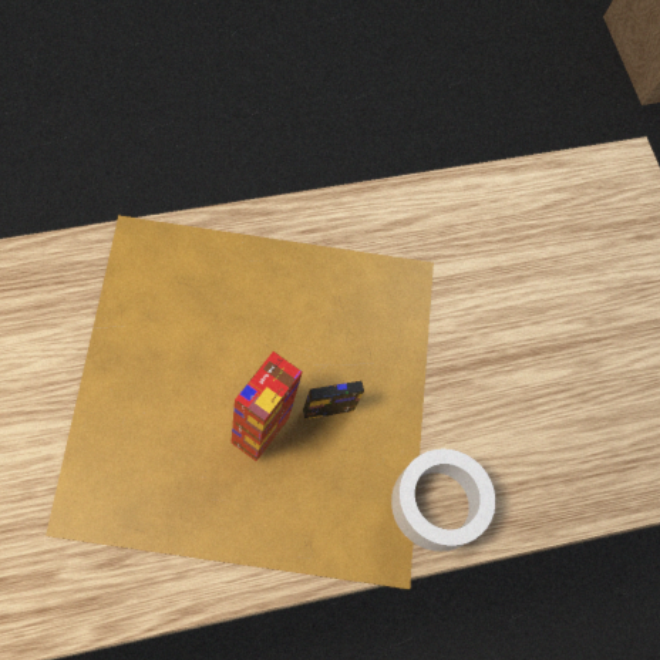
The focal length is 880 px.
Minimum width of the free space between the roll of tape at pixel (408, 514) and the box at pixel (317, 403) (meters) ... 0.094
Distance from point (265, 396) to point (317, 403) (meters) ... 0.134
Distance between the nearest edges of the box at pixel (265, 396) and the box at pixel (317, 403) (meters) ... 0.019
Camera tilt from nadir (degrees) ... 23
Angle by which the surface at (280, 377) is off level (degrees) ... 0
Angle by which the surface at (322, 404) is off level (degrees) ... 89
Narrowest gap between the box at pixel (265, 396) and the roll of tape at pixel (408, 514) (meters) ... 0.149
